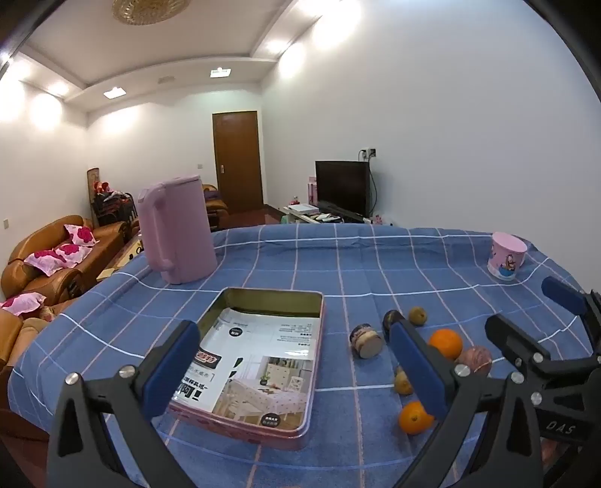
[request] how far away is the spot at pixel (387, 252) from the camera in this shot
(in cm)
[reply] approximately 48.5 centimeters
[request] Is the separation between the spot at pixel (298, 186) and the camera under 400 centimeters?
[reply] yes
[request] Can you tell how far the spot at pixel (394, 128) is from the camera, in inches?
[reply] approximately 52.9 inches
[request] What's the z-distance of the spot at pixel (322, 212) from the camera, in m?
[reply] approximately 2.224 meters
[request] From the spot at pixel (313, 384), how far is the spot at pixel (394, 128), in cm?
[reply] approximately 170.2 centimeters
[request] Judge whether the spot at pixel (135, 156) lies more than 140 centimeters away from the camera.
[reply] yes
